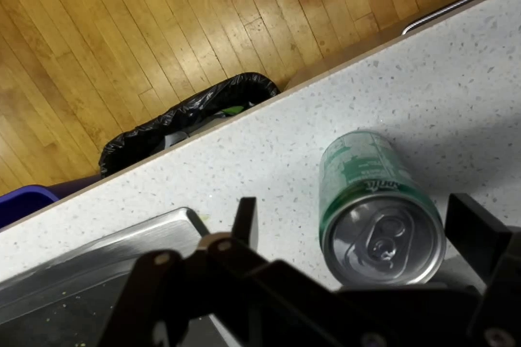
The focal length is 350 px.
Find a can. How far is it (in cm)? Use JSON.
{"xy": [367, 169], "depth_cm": 17.4}
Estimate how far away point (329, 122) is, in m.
0.242
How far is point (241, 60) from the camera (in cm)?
105.9
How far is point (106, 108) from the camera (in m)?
1.169
